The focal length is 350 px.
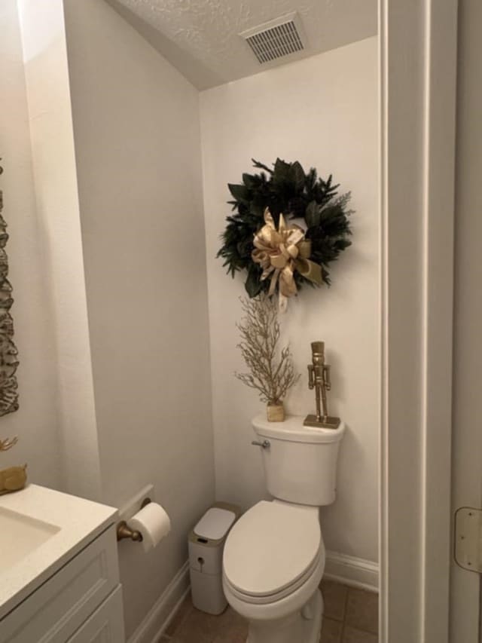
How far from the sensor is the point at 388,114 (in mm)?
479

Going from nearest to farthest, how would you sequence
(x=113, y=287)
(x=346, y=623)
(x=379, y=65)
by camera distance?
(x=379, y=65)
(x=113, y=287)
(x=346, y=623)

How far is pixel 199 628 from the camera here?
1507 mm

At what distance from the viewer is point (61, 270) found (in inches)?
46.9

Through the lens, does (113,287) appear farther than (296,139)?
No

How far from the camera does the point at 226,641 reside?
56.8 inches

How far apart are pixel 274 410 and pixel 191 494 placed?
1.96 ft

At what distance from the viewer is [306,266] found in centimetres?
153

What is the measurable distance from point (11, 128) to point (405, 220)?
4.14 feet

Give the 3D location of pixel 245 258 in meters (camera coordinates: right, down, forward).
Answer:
(0.02, -0.30, 1.65)

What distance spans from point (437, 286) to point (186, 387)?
1.39 m

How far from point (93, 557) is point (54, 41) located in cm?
152

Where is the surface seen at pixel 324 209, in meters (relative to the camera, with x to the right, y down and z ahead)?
(0.37, -0.49, 1.53)

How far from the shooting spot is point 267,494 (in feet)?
6.14

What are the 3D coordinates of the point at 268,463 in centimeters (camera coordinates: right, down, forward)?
(13, 68, 166)

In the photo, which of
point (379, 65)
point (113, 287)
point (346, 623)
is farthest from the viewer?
point (346, 623)

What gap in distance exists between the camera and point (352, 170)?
61.2 inches

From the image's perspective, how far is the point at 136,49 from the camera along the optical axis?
1.39 meters

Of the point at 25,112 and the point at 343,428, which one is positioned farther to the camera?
the point at 343,428

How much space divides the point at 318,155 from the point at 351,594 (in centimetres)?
208

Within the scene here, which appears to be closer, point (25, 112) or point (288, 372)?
point (25, 112)

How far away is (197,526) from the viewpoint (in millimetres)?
1666

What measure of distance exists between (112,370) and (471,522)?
1.11 m
